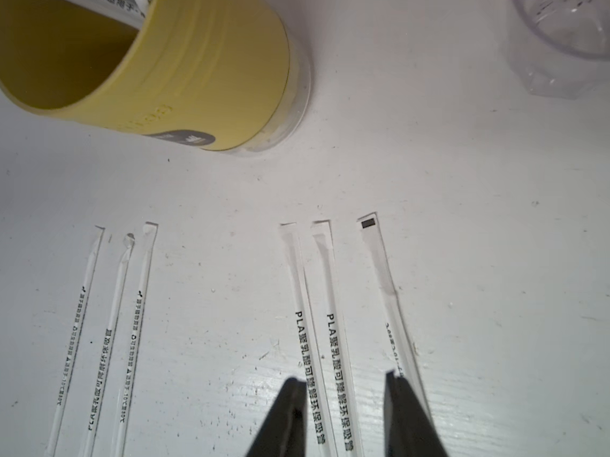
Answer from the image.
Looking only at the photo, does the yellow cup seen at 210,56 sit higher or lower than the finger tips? higher
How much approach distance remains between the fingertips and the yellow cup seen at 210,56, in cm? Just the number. 12.0
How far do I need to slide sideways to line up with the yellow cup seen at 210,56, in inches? 2.6 to the left
